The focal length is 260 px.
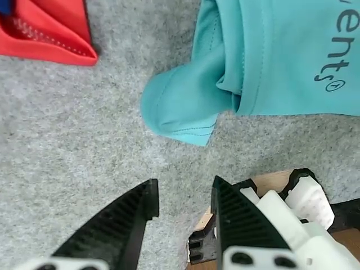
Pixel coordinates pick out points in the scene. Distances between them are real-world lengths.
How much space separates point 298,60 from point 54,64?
152 millimetres

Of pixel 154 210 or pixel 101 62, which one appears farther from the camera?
pixel 101 62

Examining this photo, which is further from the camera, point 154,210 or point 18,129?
point 18,129

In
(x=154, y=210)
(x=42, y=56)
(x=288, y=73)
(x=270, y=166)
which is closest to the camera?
(x=154, y=210)

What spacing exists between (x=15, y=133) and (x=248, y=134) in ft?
0.532

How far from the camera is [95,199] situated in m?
0.203

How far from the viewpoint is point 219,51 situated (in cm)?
15.7

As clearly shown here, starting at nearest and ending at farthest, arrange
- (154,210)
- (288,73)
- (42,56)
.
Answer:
(154,210) < (42,56) < (288,73)

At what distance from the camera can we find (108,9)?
13.9cm

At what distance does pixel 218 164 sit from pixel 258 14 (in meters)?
0.110

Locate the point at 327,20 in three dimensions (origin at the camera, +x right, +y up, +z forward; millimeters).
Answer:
(94, 69, 156)

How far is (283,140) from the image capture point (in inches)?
7.92

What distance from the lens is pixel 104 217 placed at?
96mm

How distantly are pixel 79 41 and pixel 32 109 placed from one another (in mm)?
54

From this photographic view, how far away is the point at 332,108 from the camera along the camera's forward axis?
192 millimetres

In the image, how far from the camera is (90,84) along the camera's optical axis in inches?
6.17

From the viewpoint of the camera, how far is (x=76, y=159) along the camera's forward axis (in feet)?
0.598

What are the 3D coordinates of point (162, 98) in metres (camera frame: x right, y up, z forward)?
(-0.007, 0.022, 0.166)

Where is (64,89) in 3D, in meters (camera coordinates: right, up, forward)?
(-0.067, 0.026, 0.156)

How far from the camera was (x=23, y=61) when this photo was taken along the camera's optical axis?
14.6cm

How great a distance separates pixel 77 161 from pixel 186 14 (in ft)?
0.399

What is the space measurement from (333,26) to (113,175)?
0.585 feet

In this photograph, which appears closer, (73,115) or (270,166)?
(73,115)
